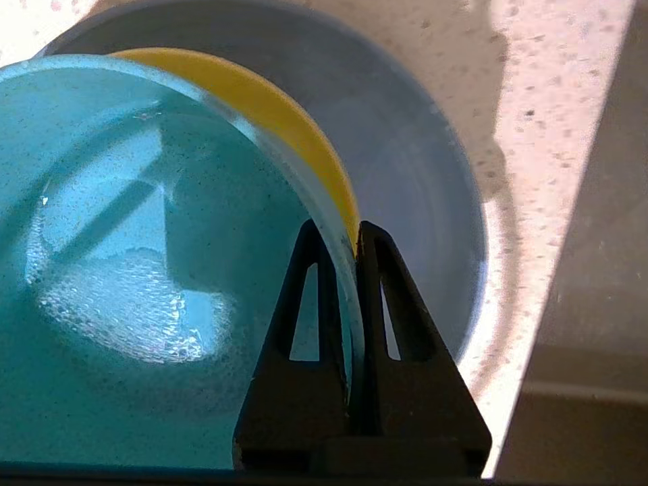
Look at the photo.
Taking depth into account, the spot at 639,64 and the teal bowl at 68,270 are 469 millimetres apart.
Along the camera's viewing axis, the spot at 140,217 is 157 millimetres out.
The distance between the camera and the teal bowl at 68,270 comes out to 158 millimetres.
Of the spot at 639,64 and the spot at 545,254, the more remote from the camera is the spot at 639,64.
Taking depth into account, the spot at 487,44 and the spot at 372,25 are 47 millimetres apart.
